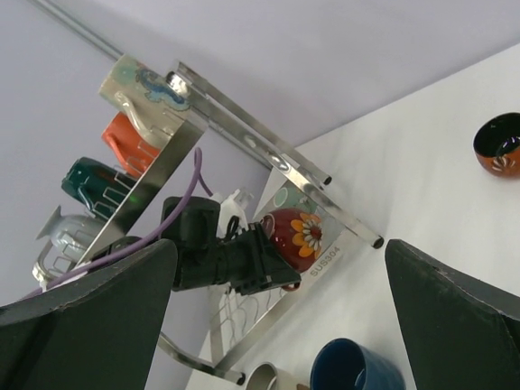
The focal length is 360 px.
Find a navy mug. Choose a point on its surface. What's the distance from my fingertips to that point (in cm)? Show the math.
Where the fingertips would meet: at (280, 245), depth ~ 14.9 cm
Navy mug: at (352, 378), depth ~ 47.8 cm
Ahead = object depth - fingertip depth = 47.8 - 14.9 = 32.9 cm
Right of the fingertips ~ 9.0 cm
Down from the fingertips ~ 22.7 cm
Distance = sqrt(ahead**2 + right**2 + down**2) = sqrt(32.9**2 + 9.0**2 + 22.7**2) = 41.0 cm
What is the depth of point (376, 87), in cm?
78.2
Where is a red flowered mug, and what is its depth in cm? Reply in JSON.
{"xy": [293, 230], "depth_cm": 52.4}
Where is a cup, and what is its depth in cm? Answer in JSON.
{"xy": [508, 153], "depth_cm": 43.7}
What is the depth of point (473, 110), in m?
0.597
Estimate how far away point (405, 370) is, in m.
0.449
